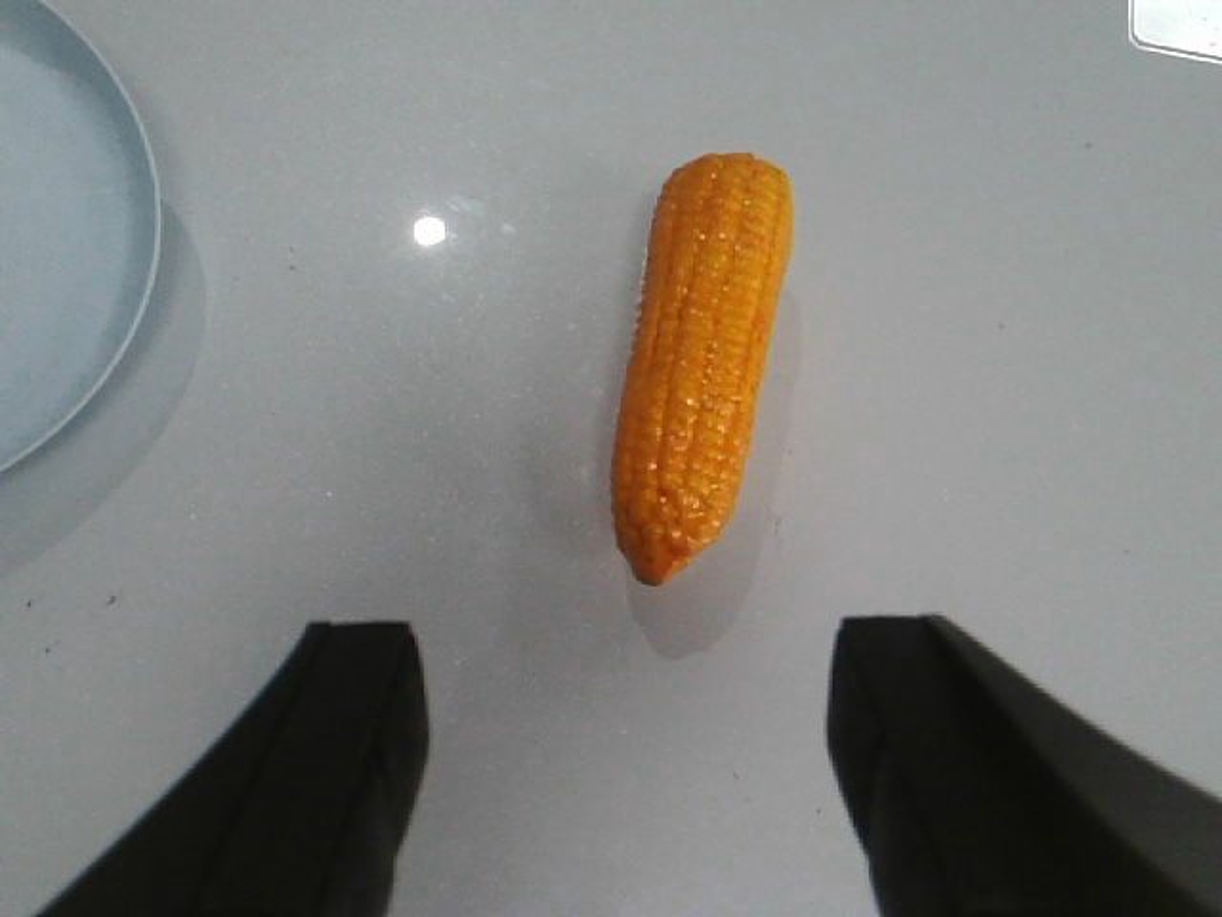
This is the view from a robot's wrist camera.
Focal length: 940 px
Prompt: how long is the corn at <701, 362> actually, not in the image
Tell me briefly.
Response: Approximately 13.2 cm.

Prompt: What's the minimum gripper opening that fits around the corn at <701, 362>? Tell me briefly.
Response: Around 3.9 cm, I'd say.

Prompt: How far back from the lens is the corn at <701, 362>? Tell me briefly.
Response: Somewhere near 26.8 cm.

